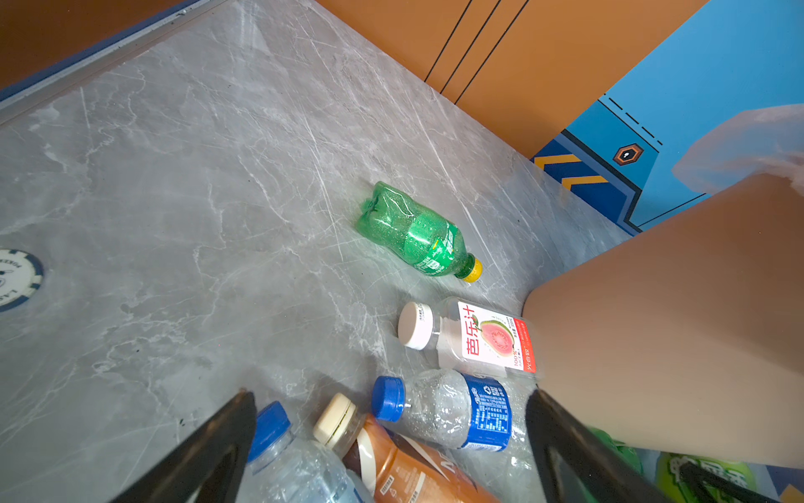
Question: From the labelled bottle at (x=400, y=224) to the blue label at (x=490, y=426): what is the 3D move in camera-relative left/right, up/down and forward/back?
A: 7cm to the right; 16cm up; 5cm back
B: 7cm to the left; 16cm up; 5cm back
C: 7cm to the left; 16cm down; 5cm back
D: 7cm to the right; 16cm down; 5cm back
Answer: D

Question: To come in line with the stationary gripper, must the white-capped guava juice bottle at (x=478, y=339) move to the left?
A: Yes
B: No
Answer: A

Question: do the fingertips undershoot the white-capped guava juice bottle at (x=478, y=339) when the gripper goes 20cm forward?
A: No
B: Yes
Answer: A

